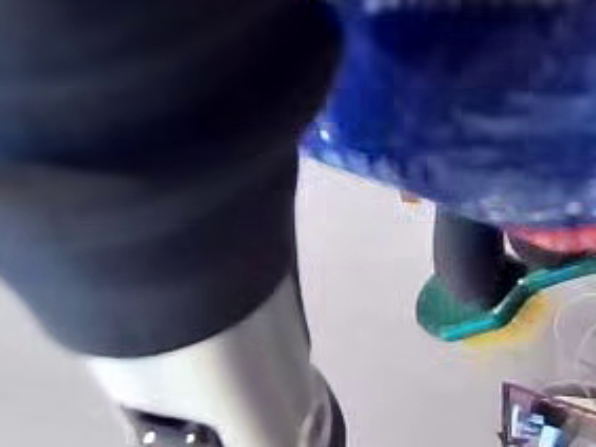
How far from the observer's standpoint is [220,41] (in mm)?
105

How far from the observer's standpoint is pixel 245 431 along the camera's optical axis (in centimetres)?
19.3

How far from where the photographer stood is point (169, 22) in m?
0.098

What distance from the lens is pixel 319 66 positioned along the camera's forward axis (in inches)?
3.89

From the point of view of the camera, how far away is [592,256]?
0.625ft

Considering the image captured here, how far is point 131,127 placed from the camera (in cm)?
11.2

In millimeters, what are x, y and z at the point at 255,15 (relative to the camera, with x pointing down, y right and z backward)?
(-33, -7, -102)

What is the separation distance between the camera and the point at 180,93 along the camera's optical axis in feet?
0.357

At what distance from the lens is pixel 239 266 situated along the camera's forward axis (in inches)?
5.91

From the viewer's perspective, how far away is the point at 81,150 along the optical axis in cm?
11.5
